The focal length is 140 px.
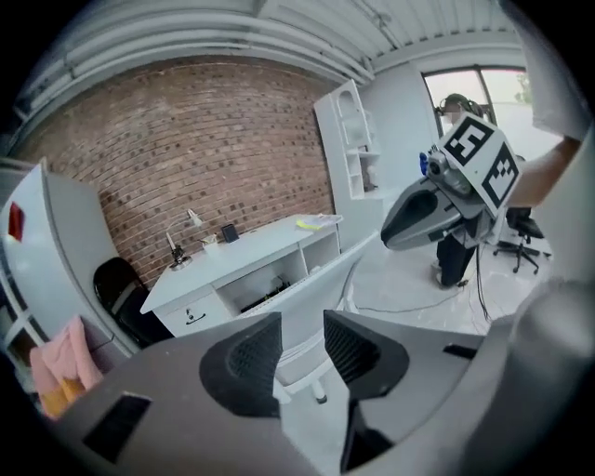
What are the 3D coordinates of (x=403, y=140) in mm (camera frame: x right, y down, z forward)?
(1466, -1404, 1511)

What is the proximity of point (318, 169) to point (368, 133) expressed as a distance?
2.179 ft

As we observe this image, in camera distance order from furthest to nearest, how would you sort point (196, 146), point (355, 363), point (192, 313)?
point (196, 146) > point (192, 313) > point (355, 363)

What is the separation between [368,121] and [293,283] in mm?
2371

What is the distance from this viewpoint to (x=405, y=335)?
2.25 inches

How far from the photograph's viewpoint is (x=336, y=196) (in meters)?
1.616

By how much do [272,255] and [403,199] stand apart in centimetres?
62.7

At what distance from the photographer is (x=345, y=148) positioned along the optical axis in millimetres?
1263

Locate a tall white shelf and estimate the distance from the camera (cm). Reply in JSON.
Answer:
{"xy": [348, 140], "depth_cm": 121.1}

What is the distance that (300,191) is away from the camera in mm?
1442

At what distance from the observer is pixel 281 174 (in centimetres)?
127.9

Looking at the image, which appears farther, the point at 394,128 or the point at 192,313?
the point at 394,128

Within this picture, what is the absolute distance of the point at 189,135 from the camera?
76.2 centimetres

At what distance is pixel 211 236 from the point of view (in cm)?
91.9

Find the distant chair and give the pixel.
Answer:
(524,226)

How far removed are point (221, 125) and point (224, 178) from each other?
0.456 m

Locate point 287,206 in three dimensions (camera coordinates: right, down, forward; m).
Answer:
(-0.130, -0.318, 1.387)

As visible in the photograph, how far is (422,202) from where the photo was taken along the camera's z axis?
16.5 centimetres

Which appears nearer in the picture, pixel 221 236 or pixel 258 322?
pixel 258 322
